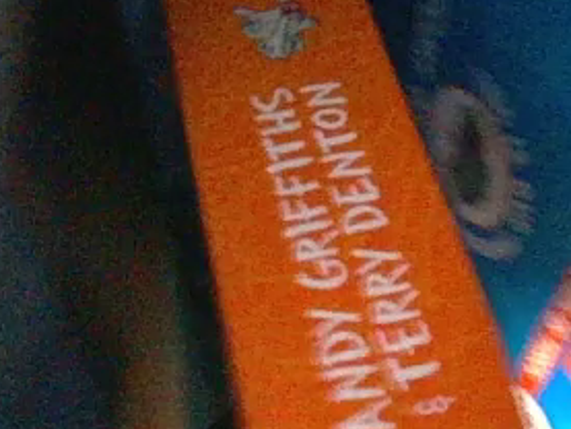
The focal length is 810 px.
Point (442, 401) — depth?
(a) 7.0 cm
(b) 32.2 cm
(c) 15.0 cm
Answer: (a) 7.0 cm
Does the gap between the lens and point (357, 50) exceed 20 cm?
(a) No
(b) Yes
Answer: (a) No
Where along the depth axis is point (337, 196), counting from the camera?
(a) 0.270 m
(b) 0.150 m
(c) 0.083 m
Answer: (c) 0.083 m
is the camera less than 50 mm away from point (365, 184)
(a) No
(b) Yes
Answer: (a) No
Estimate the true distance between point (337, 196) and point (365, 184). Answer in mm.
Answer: 3 mm
